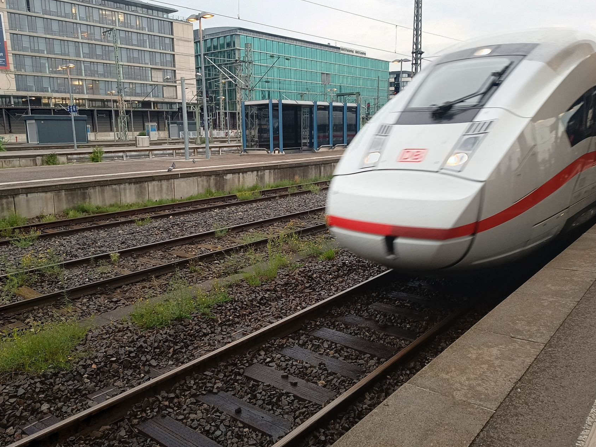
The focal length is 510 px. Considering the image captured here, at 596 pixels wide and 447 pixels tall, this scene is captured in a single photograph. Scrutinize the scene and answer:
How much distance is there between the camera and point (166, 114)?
6984 centimetres

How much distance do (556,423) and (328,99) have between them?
78548 millimetres

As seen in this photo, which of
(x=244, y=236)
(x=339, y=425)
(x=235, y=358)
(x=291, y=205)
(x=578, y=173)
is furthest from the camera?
(x=291, y=205)

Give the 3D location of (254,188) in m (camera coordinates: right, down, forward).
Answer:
(-1.44, -1.16, 16.73)

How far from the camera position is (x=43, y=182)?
1313cm

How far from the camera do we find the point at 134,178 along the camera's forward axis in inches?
538

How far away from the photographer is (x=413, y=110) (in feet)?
16.8

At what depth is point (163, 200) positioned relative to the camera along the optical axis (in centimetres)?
1429

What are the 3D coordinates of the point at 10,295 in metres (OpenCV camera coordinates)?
(-3.70, 0.92, 6.43)

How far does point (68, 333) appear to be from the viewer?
4782 mm

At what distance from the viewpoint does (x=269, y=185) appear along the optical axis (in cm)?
1738

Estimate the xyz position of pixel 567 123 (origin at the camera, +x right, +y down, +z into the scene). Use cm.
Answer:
(265, -98, 503)

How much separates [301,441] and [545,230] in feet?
10.8

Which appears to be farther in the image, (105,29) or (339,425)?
(105,29)

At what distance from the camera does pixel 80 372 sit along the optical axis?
432 centimetres

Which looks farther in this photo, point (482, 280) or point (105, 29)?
point (105, 29)

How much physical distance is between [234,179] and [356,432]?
14.2 meters

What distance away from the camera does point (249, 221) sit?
11136 mm

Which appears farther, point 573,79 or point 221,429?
point 573,79

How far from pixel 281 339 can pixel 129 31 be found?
227 ft

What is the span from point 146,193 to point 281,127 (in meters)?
13.2

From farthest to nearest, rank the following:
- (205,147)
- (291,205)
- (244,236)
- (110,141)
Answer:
(110,141)
(205,147)
(291,205)
(244,236)

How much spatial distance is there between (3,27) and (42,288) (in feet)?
196
